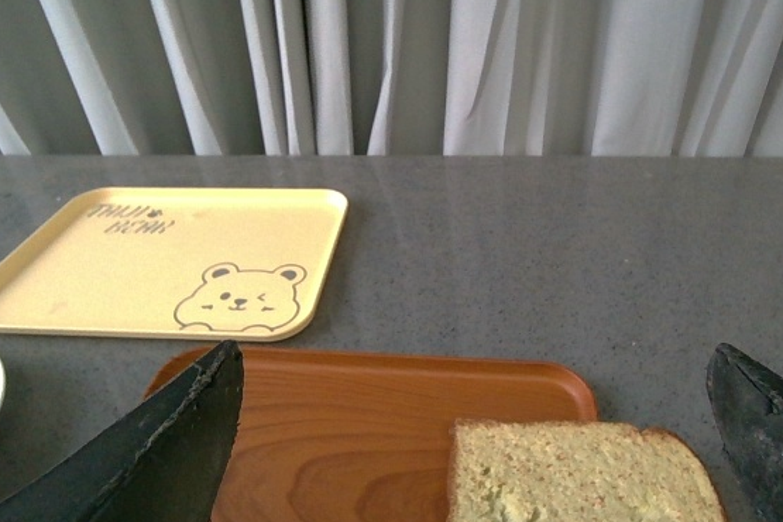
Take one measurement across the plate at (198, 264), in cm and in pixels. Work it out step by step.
Actual span: about 30.6 cm
Opposite edges: (0, 262), (328, 265)
Apparent span = sqrt((328 - 0)^2 + (265 - 262)^2) = 328 px
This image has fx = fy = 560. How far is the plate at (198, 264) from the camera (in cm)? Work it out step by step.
Depth = focal length * actual span / apparent span = 560 * 30.6 / 328 = 52.2 cm
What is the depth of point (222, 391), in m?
0.09
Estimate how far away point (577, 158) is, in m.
0.71
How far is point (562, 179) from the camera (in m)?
0.66
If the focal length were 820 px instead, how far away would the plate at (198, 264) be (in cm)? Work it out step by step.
Depth = focal length * actual span / apparent span = 820 * 30.6 / 328 = 76.5 cm
